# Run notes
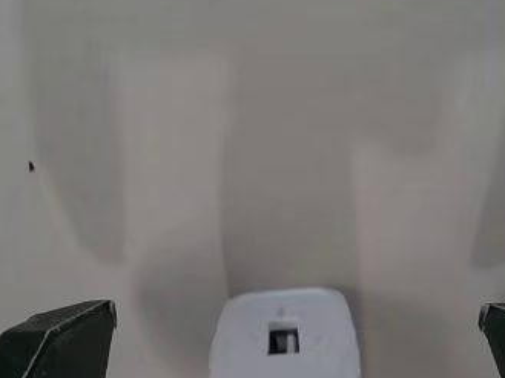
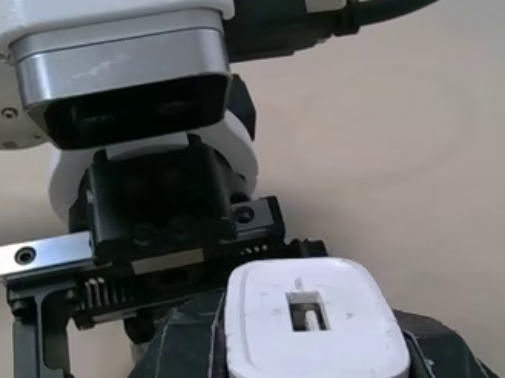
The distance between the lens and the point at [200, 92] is 12.3 cm.
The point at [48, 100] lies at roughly 11.0 cm from the camera.
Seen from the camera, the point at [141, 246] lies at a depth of 14.6 cm.
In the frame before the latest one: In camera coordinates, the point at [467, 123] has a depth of 10.5 cm.
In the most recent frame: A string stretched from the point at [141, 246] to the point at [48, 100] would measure 4.8 cm.
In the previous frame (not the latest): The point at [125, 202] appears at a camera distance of 11.3 cm.
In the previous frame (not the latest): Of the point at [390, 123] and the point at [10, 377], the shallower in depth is the point at [10, 377].
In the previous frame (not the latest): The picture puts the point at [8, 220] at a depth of 11.5 cm.
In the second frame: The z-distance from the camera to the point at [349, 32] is 14.4 cm.
